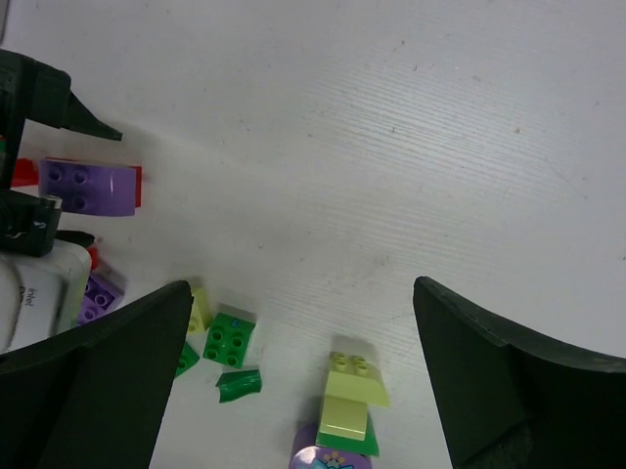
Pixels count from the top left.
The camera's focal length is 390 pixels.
(1) Depth to pixel (599, 193), please.
Solution: 27.6cm.
(2) Compute the depth of pixel (141, 421) in camera coordinates.
Solution: It's roughly 10.7cm from the lens.
(3) Depth ordering question: pixel (333, 184) in front of pixel (76, 356) relative to the camera? True or false?
Solution: False
(4) How far is pixel (44, 91) to pixel (333, 184)?
Solution: Looks like 18.1cm.
(5) From the camera's viewpoint, is pixel (32, 371) closer in than pixel (44, 91)? True or false?
Solution: True
(6) How far off is pixel (76, 356) from pixel (32, 371)?
Solution: Somewhere around 1.3cm.
(7) From where this photo was taken, how far away is pixel (49, 437)?
Solution: I'd say 7.1cm.
(8) Not the pixel distance, the real one: how far is pixel (141, 421) from pixel (599, 193)?
Solution: 31.6cm or so.
